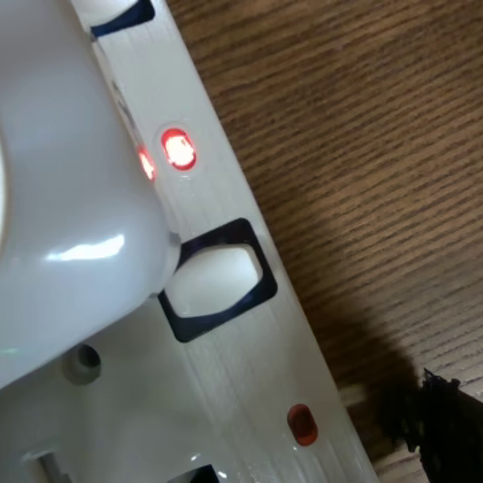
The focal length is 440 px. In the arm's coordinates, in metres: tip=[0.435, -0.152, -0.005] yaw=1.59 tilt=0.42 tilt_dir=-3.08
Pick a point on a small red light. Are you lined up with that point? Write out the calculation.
Small red light: pixel (180, 152)
Where the gripper would land: (206, 400)
Error right in the image ≈ -0.004 m
Error up in the image ≈ 0.051 m
Image right, in the arm's axes = (cos(yaw), sin(yaw)) = (cos(1.59), sin(1.59)) = (-0.019, 1.000)
Image up, in the arm's axes = (-sin(yaw), cos(yaw)) = (-1.000, -0.019)
Move = error right · image right + error up · image up = -0.004 · (-0.019, 1.000) + 0.051 · (-1.000, -0.019) = (-0.051, -0.005) m
New position = tip + move = (0.435, -0.152) + (-0.051, -0.005) = (0.384, -0.157) m
Distance to move = √((-0.051)² + (-0.005)²) = 0.051 m
Lined up (within 0.02 m)? 0.051 ≥ 0.02, so no
